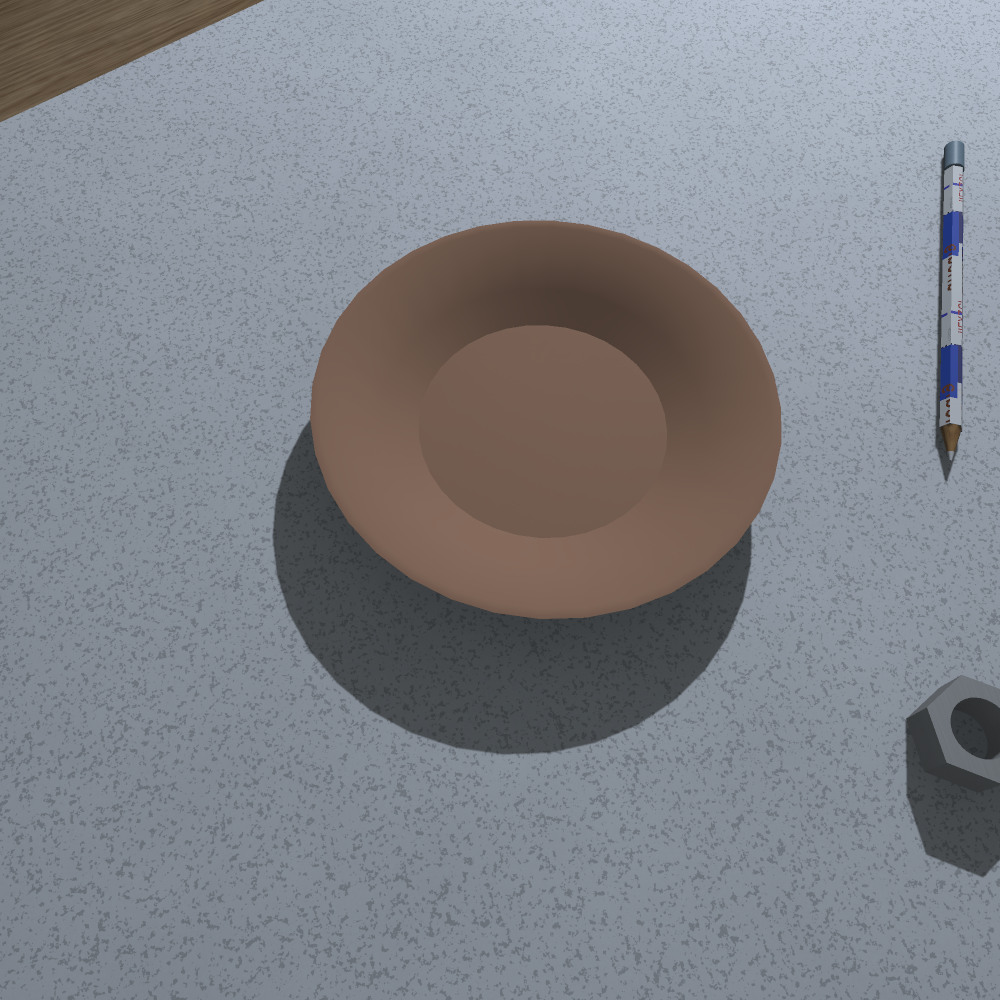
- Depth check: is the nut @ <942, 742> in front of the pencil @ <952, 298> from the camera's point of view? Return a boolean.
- True
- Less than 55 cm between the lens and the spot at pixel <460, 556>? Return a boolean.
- True
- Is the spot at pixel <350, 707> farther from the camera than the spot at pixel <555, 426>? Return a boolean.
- False
